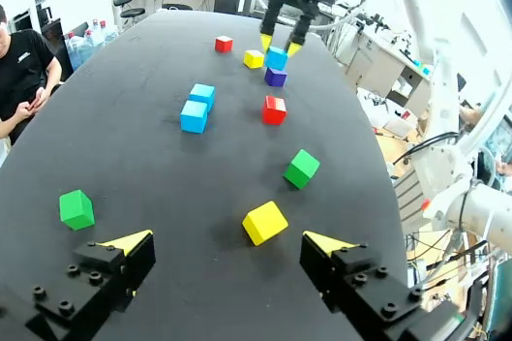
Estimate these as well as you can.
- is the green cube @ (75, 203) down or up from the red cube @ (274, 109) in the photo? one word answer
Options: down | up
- down
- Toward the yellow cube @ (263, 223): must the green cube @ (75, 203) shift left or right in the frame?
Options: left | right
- right
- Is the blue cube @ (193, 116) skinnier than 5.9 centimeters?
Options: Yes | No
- Yes
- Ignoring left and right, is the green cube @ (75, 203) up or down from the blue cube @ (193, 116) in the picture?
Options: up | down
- down
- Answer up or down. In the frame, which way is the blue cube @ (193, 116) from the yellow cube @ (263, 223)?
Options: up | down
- up
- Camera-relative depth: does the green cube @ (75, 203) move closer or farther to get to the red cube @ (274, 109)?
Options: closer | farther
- farther
